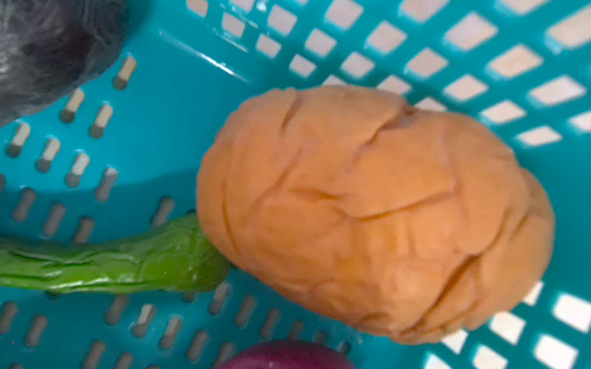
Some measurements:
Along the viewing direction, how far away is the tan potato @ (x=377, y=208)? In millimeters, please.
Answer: Looks like 79 mm.
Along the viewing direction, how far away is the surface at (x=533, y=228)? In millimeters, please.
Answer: Looks like 91 mm.
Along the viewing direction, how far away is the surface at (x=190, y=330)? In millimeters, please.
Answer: Looks like 131 mm.
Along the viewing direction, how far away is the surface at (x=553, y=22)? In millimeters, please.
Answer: Looks like 72 mm.
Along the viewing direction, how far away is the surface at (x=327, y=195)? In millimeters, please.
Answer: Looks like 79 mm.
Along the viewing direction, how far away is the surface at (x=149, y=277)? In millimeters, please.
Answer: Looks like 109 mm.
